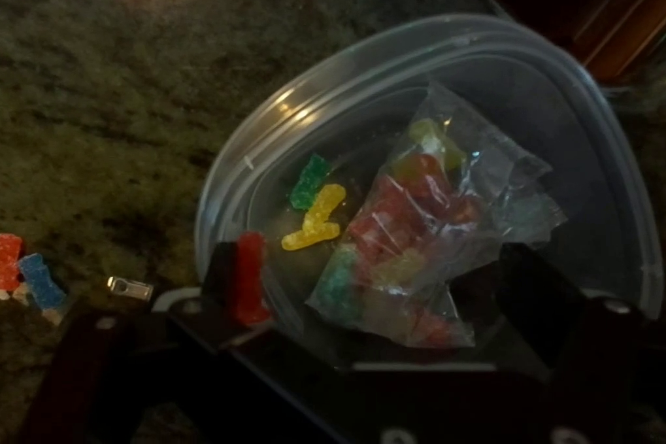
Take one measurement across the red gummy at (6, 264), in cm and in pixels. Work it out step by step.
True size ~ 3.0 cm
Endpoints: (6, 233), (6, 291)
Apparent size = 291 - 233 = 58 px
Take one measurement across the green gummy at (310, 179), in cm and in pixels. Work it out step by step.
True size ~ 2.8 cm
Endpoints: (294, 208), (323, 159)
Apparent size = sqrt((323 - 294)**2 + (208 - 159)**2) = 57 px
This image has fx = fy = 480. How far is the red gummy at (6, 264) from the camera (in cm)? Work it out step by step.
Depth = focal length * true size / apparent size = 480 * 3.0 / 58 = 24.8 cm
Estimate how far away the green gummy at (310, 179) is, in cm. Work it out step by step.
Depth = focal length * true size / apparent size = 480 * 2.8 / 57 = 23.6 cm
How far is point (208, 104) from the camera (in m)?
0.23
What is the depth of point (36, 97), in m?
0.23
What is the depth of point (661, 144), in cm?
26.6
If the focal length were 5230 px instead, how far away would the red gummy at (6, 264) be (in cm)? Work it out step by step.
Depth = focal length * true size / apparent size = 5230 * 3.0 / 58 = 270.5 cm
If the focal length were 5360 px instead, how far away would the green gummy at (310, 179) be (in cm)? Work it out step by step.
Depth = focal length * true size / apparent size = 5360 * 2.8 / 57 = 263.3 cm
